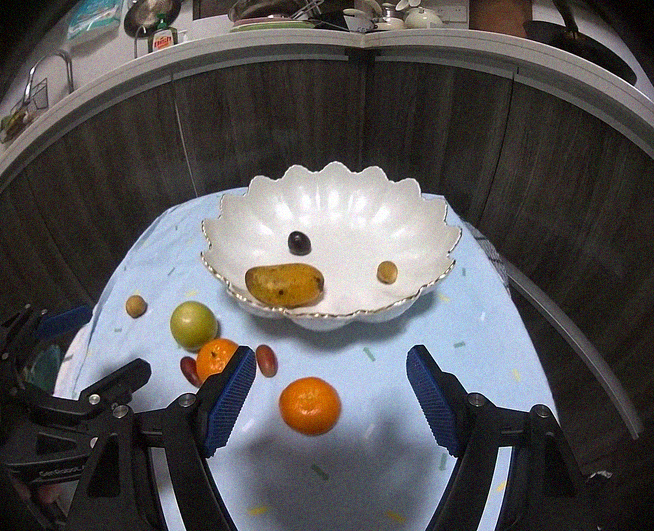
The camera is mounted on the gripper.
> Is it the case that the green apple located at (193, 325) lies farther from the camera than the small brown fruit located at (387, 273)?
no
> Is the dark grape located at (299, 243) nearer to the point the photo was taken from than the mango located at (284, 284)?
no
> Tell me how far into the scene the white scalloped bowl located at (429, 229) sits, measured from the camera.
Roughly 283mm from the viewpoint.
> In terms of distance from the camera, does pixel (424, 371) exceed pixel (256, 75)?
no
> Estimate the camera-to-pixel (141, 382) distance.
Roughly 112mm from the viewpoint.
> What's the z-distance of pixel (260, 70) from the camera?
Roughly 364mm from the viewpoint.
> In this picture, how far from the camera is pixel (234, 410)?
That's 85mm.
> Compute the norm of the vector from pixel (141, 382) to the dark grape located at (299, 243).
~222mm
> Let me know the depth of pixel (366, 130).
569mm, roughly.
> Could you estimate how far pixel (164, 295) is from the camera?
Looks like 264mm.
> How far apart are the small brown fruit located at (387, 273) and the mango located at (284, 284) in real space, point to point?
Approximately 108mm.
